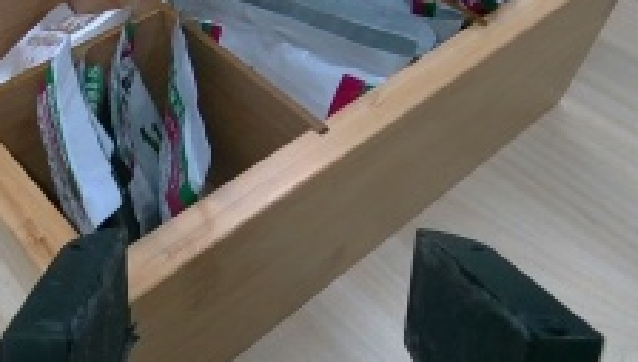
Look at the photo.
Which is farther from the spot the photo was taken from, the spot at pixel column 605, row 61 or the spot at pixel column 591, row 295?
The spot at pixel column 605, row 61
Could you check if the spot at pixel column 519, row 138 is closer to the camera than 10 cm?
No
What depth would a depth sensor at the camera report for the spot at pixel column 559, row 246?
Around 24.6 cm
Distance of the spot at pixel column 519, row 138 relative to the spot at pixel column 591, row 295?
Around 7.6 cm
